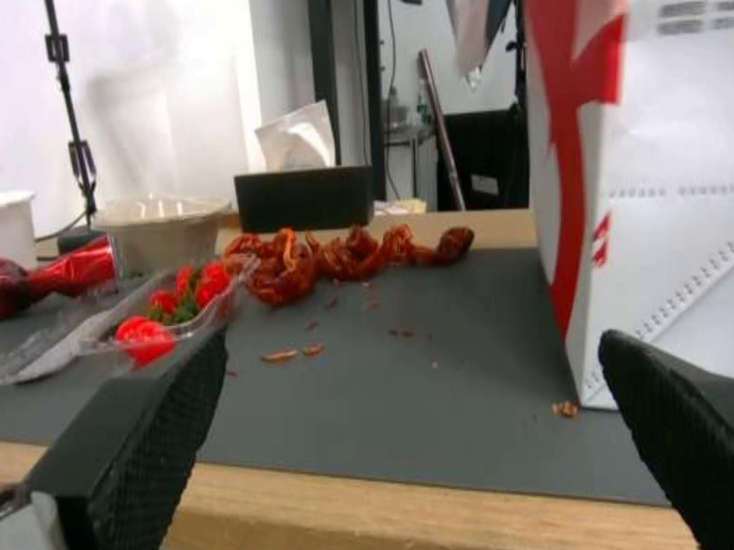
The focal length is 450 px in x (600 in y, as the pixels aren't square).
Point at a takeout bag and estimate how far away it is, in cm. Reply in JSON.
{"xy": [673, 93], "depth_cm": 22.3}
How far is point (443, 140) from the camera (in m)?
2.615
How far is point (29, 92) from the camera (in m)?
0.918
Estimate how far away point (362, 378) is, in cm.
33.3
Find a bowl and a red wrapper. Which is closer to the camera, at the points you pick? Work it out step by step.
Bowl: pixel (160, 233), depth ≈ 54.6 cm
Red wrapper: pixel (6, 289), depth ≈ 48.6 cm
Depths: 48.6 < 54.6
Answer: red wrapper
